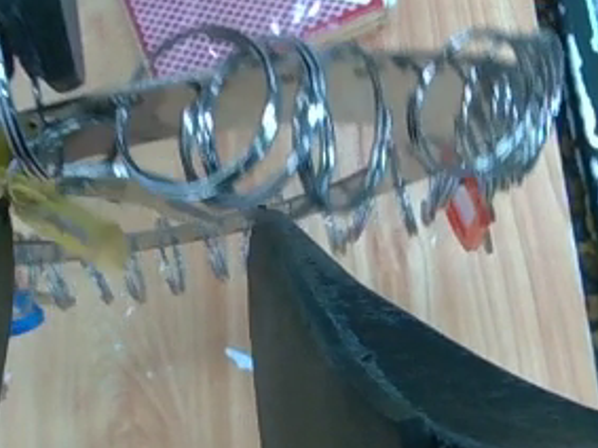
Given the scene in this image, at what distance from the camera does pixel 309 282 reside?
0.372 ft

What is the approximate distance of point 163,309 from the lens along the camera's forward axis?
13.70 inches

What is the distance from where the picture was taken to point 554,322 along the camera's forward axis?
13.24 inches

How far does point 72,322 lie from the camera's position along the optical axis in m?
0.350

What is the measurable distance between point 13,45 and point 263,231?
0.047m

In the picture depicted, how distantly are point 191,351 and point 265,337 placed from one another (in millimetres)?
220

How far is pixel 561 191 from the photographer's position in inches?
13.51

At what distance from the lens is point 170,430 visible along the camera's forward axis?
34.1 centimetres

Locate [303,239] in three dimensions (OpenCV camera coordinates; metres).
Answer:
(0.000, 0.002, 0.132)

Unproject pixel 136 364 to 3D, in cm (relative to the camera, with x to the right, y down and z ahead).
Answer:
(-6.2, 5.2, 34.5)

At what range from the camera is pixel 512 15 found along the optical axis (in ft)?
1.162

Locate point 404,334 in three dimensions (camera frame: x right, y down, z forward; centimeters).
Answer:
(1.0, 1.1, 10.0)

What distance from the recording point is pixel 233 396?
34.1 cm

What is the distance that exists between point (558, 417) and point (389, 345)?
21mm

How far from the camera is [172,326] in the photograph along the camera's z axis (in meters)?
0.346
